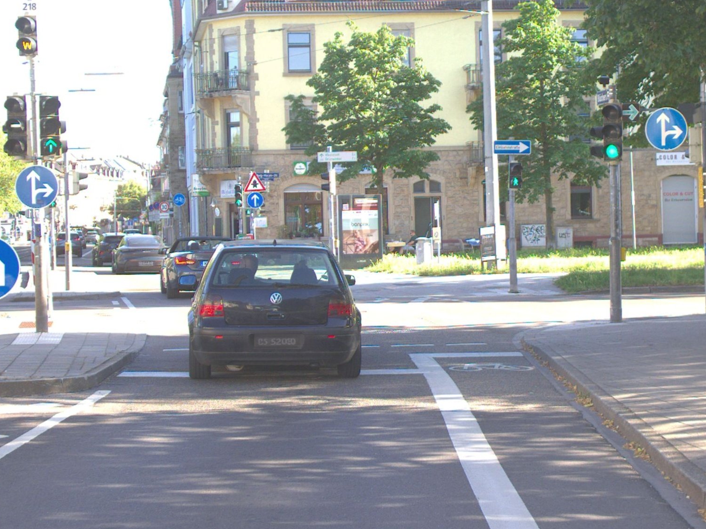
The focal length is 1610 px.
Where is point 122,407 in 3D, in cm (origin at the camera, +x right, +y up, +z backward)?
(-195, -120, -1354)

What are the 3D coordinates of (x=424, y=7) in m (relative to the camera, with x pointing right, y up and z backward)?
(3.27, 11.75, -73.79)

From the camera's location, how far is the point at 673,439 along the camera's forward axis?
10.8m

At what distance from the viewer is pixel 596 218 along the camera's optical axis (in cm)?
7511

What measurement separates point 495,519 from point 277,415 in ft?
15.1

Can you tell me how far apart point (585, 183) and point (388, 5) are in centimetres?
1236

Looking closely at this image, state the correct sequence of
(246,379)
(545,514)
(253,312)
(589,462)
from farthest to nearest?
(246,379)
(253,312)
(589,462)
(545,514)

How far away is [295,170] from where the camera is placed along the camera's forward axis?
6291 cm

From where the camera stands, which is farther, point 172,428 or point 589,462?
point 172,428

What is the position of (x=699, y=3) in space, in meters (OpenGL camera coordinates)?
(4.20, 3.14, -19.38)

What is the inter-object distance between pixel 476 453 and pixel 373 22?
64475 mm

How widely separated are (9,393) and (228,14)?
61.5 metres

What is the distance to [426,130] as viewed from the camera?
60.6 metres

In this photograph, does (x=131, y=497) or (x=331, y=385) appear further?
(x=331, y=385)

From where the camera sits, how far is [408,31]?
7444cm

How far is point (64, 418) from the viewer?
493 inches

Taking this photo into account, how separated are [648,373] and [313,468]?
228 inches

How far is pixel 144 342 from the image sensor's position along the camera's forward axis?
20.4 metres

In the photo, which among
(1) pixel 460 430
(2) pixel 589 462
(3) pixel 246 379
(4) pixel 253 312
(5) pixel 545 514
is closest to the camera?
(5) pixel 545 514

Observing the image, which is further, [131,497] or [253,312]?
[253,312]

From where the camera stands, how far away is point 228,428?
1222 centimetres

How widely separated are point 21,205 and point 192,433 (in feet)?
35.6

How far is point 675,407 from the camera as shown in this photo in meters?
12.5
